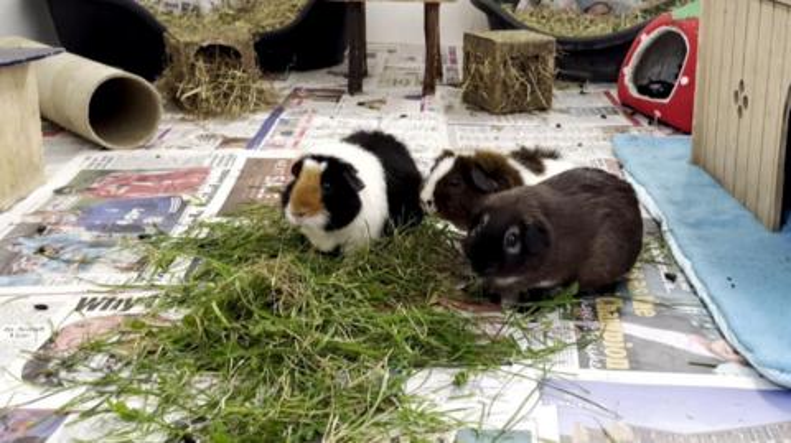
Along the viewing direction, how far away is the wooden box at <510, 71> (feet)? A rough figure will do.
10 feet
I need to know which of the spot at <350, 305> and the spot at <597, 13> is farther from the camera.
The spot at <597, 13>
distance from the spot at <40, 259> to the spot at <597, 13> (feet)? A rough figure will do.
6 feet
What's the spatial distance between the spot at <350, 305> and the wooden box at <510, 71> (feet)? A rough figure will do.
4 feet
